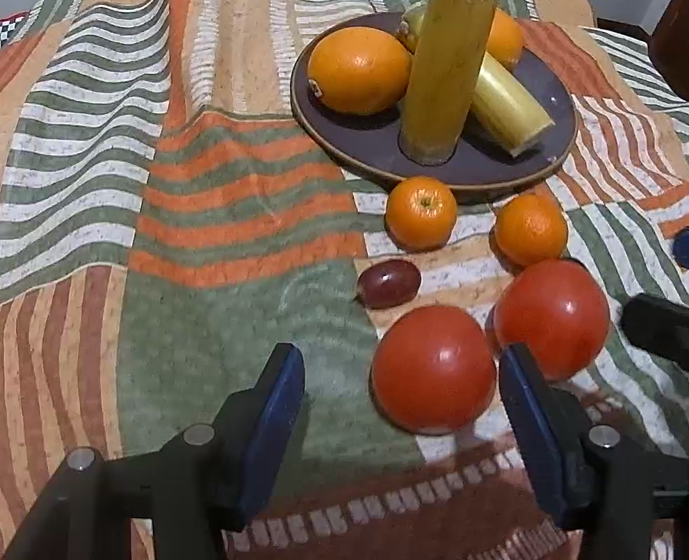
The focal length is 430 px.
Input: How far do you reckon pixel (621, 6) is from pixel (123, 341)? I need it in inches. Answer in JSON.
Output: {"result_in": 92.6}
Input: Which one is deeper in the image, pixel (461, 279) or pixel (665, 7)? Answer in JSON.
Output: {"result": "pixel (665, 7)"}
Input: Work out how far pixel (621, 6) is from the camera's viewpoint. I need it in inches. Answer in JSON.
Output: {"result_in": 56.9}
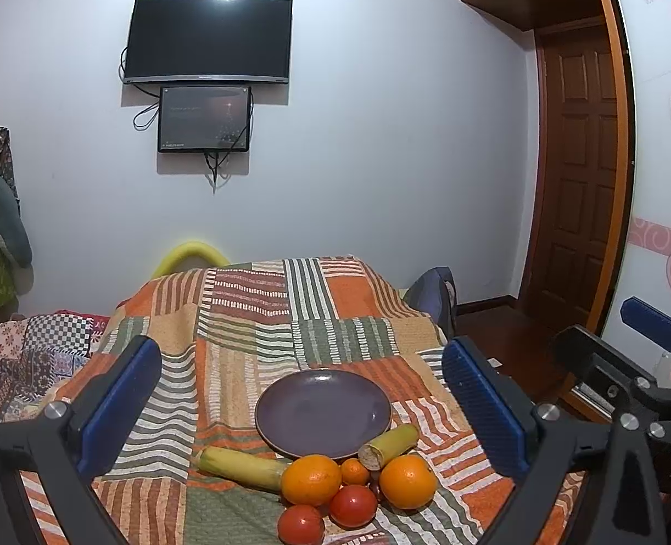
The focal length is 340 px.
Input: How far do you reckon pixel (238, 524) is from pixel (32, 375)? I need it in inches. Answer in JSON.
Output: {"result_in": 30.8}
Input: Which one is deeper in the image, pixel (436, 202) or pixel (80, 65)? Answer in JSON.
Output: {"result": "pixel (436, 202)"}
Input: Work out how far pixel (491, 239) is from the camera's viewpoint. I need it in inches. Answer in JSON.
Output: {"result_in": 81.7}
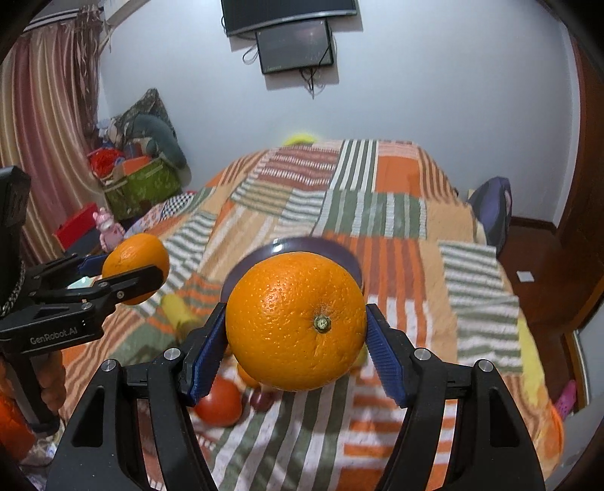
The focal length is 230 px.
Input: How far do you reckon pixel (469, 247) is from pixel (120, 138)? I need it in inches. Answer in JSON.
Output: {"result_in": 78.4}
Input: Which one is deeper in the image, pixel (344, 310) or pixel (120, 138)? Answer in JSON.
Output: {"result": "pixel (120, 138)"}
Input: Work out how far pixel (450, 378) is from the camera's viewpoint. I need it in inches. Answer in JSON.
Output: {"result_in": 2.3}
